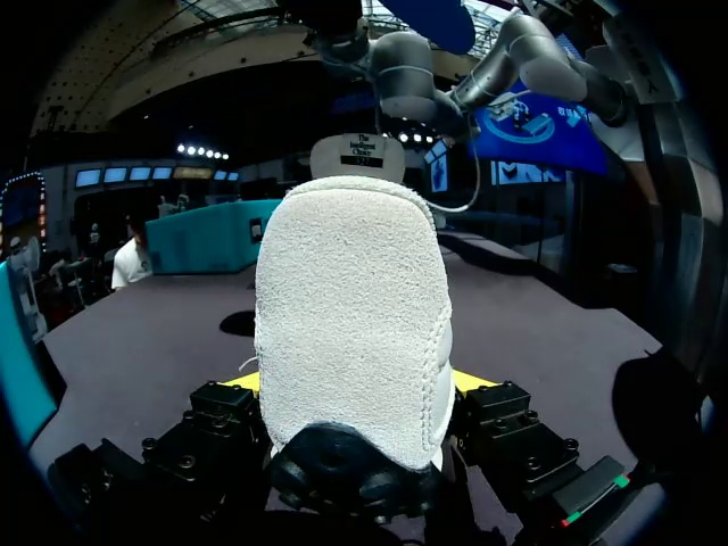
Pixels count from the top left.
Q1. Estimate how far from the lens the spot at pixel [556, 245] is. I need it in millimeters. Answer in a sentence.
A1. The estimated depth of the spot at pixel [556, 245] from the camera is 1564 millimeters.

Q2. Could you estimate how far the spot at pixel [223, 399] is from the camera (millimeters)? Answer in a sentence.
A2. Measured from the camera, the spot at pixel [223, 399] is 64 millimeters away.

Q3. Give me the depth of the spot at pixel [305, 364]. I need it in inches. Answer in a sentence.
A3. The distance between the lens and the spot at pixel [305, 364] is 2.2 inches.

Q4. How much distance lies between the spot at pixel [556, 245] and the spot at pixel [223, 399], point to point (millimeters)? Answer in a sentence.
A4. The distance separating the spot at pixel [556, 245] and the spot at pixel [223, 399] is roughly 2315 millimeters.

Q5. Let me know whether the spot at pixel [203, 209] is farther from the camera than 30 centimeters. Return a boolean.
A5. True

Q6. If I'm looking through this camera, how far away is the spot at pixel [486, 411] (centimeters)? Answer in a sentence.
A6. From the lens, the spot at pixel [486, 411] is about 6.0 centimeters away.

